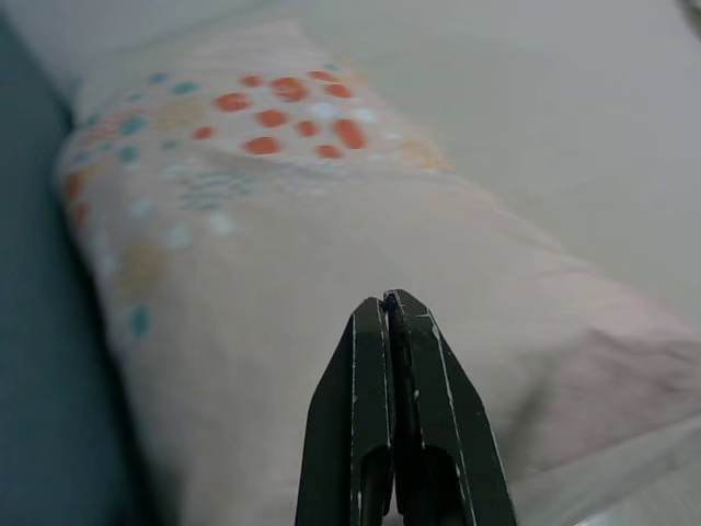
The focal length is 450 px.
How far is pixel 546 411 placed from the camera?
31.1 centimetres

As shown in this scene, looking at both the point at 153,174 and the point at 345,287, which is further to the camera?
the point at 153,174

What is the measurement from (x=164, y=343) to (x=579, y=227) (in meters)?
0.43

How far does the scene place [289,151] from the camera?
15.80 inches

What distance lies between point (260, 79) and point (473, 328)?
0.34m

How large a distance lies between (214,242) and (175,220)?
0.04 meters

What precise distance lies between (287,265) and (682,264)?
40.5cm

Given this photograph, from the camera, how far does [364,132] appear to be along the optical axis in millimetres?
428

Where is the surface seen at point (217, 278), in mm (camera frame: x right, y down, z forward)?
(-105, 8, 337)

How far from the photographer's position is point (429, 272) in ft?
1.06

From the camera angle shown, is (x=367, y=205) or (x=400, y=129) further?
(x=400, y=129)

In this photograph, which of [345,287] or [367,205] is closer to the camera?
[345,287]

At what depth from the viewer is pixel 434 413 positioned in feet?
0.23

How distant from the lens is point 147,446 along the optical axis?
1.012 feet

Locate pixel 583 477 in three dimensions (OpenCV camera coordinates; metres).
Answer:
(0.183, 0.170, 0.370)

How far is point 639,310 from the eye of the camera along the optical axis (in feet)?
1.07

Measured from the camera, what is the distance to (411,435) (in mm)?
69

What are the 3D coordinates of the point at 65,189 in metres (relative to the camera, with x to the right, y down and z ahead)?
(-0.290, -0.078, 0.442)

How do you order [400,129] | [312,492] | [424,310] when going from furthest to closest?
[400,129] → [424,310] → [312,492]

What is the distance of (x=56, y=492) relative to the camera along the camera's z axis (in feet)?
0.88

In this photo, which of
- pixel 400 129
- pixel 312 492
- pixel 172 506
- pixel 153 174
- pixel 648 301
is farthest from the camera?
pixel 400 129

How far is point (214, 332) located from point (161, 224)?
11.6 centimetres

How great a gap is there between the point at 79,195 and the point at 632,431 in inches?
20.38
